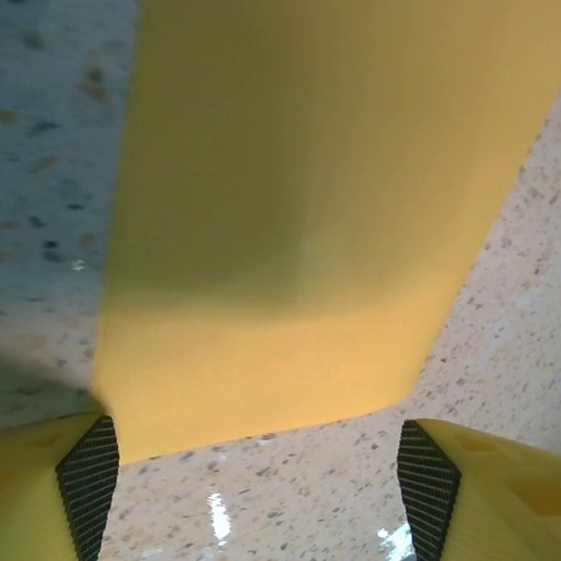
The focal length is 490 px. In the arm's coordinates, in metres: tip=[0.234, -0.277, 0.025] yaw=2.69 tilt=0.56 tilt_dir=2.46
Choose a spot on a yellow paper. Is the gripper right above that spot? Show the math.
Yellow paper: at (335, 116)
Going straight down, the gripper lands at: (220, 384)
Error right in the picture ~ 0.025 m
Error up in the picture ~ 0.054 m
Picture right, in the arm's axes = (cos(yaw), sin(yaw)) = (cos(2.69), sin(2.69)) = (-0.900, 0.436)
Picture up, in the arm's axes = (-sin(yaw), cos(yaw)) = (-0.436, -0.900)
Move = error right * picture right + error up * picture up = 0.025 * (-0.900, 0.436) + 0.054 * (-0.436, -0.900) = (-0.046, -0.038) m
Target = tip + move = (0.234, -0.277) + (-0.046, -0.038) = (0.188, -0.315) m
Distance to move = sqrt((-0.046)**2 + (-0.038)**2) = 0.060 m
Lined up (within 0.02 m)? 0.060 >= 0.02, so no
